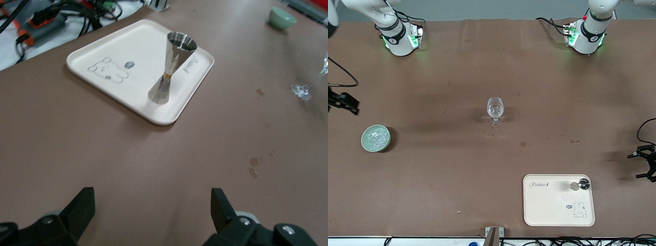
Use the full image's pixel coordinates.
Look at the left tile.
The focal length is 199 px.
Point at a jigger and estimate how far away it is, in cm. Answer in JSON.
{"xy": [172, 68], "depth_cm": 30.9}
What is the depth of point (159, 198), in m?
0.26
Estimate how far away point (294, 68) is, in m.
0.71
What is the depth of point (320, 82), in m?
0.71
